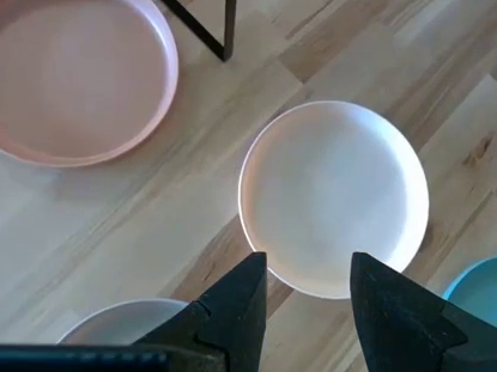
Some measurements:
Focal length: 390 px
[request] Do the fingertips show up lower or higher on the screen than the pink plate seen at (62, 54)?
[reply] lower
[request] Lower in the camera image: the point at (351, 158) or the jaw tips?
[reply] the jaw tips
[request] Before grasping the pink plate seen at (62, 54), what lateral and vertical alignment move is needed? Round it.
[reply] left 0.21 meters, up 0.06 meters
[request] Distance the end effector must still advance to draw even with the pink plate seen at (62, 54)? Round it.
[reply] 0.28 meters
